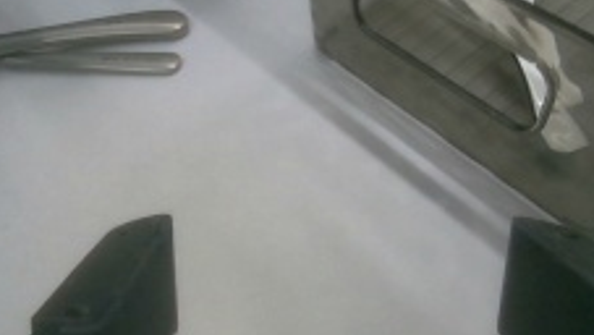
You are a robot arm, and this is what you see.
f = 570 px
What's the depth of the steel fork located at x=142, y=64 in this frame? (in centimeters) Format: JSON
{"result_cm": 27.4}
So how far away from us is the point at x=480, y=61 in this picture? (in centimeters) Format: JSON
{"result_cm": 25.1}
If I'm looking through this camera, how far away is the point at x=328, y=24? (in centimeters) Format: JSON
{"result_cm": 24.7}
